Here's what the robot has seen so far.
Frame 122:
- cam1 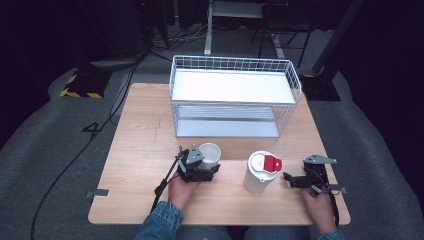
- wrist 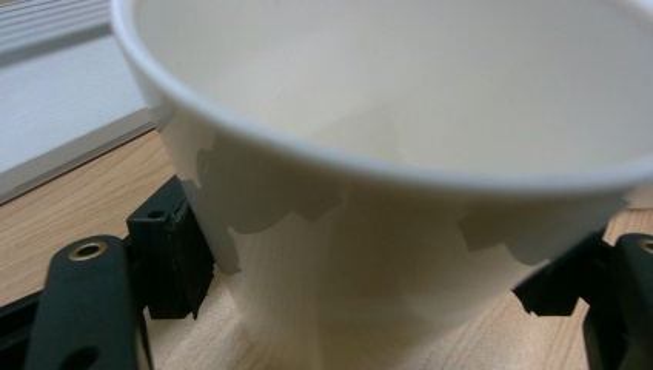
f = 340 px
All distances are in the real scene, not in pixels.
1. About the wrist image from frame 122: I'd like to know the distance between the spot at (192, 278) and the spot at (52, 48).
It's about 18.8 centimetres.
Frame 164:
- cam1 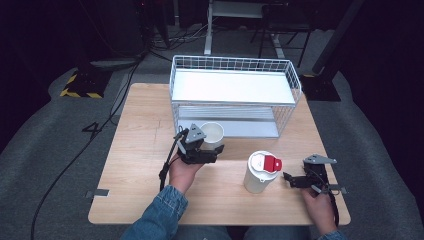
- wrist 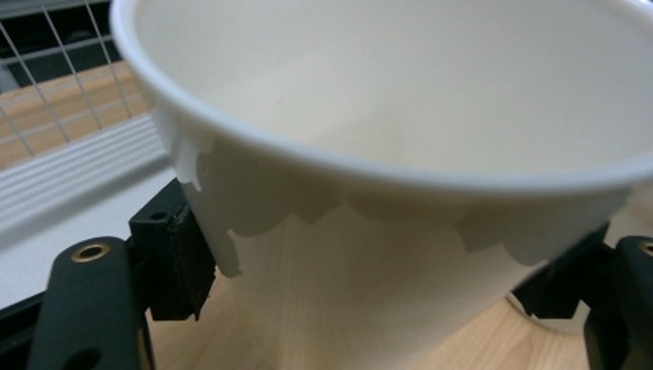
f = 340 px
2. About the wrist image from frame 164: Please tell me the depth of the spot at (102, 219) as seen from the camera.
Its depth is about 21.7 centimetres.
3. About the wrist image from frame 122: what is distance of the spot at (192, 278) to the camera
That's 7.7 centimetres.
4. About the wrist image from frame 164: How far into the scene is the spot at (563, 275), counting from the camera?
Approximately 7.5 centimetres.
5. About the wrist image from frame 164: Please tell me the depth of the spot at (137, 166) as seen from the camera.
Somewhere near 25.2 centimetres.
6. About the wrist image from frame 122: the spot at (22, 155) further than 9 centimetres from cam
yes
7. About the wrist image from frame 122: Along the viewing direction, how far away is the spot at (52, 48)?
Close to 18.3 centimetres.
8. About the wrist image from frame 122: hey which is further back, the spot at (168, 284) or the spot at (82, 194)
The spot at (82, 194) sits farther back.
